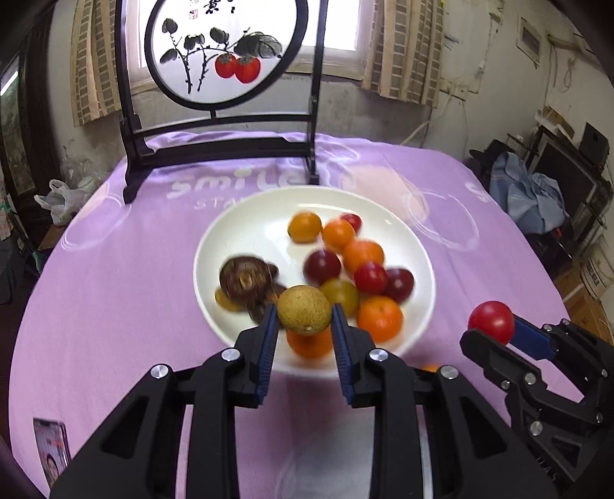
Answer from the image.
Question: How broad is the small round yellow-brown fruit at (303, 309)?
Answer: My estimate is 2.7 cm.

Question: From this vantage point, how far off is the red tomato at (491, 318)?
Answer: About 9.3 cm.

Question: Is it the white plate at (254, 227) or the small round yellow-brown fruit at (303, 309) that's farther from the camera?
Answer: The farther one is the white plate.

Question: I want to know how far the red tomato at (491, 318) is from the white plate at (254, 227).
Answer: Roughly 26.6 cm in a straight line.

